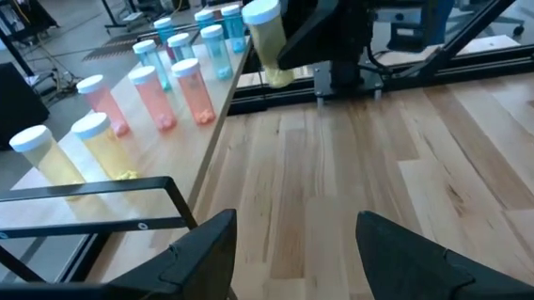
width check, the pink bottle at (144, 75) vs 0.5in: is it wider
yep

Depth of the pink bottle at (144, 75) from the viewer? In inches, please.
11.1in

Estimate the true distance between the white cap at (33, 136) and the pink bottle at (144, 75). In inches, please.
4.1in

